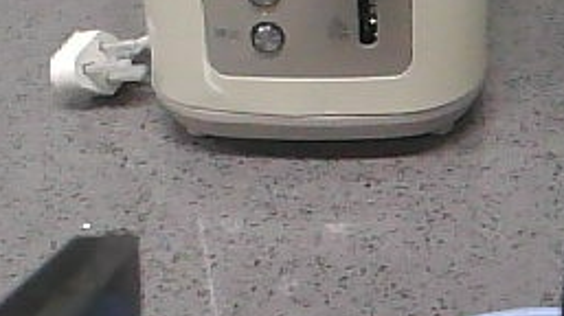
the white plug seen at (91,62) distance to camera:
502mm
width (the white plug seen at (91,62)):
37mm
